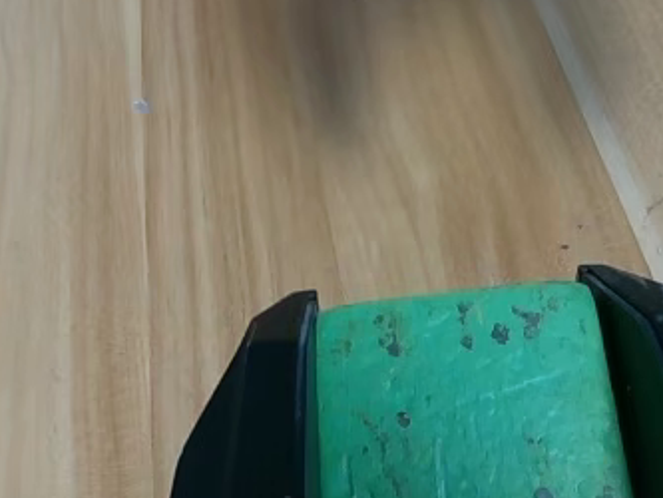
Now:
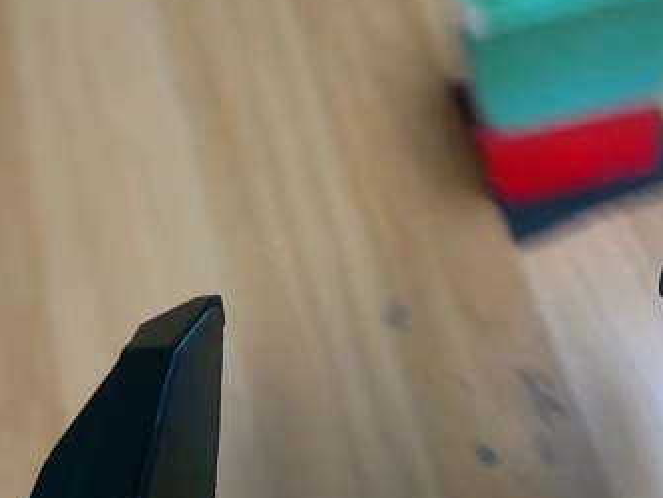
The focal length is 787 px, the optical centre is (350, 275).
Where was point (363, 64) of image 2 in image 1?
hidden
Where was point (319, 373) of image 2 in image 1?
out of view
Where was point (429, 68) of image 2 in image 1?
hidden
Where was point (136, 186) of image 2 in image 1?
out of view
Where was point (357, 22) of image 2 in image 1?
hidden
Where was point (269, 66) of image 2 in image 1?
[176, 408]
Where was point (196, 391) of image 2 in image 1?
on the gripper
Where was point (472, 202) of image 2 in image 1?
out of view
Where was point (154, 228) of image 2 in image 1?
out of view
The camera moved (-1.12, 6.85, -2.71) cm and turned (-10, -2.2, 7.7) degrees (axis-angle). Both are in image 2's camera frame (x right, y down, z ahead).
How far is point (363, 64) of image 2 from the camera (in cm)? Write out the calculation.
Match in image 1: hidden, so can't triangulate
Depth by eye ≈ 23.3 cm
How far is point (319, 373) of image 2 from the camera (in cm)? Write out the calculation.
Match in image 1: out of view, so can't triangulate
Depth by eye ≈ 20.8 cm
